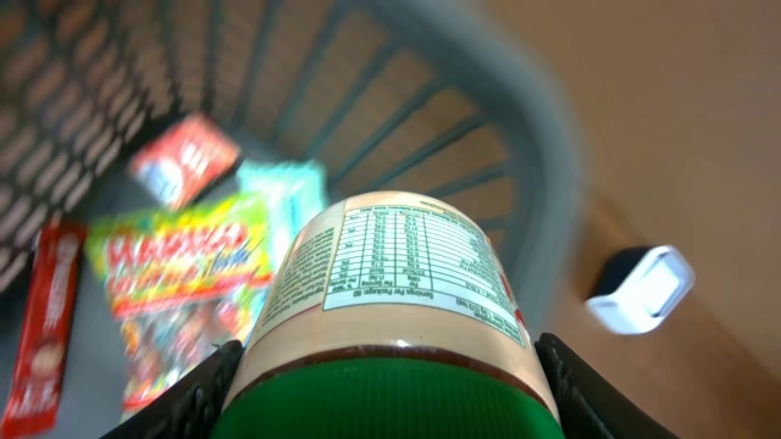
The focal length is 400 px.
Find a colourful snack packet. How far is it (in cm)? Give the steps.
Location: (190, 156)
Opposite edges: (148, 190), (219, 130)
Span in the image = √((219 − 148)² + (190 − 130)²) = 93 px
Real span ≈ 7.9 cm
Distance from the camera = focal length × real span ÷ span in the image = 400 × 7.9 ÷ 93 = 34.0 cm
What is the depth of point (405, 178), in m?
0.343
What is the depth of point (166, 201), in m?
0.337
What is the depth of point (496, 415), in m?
0.061
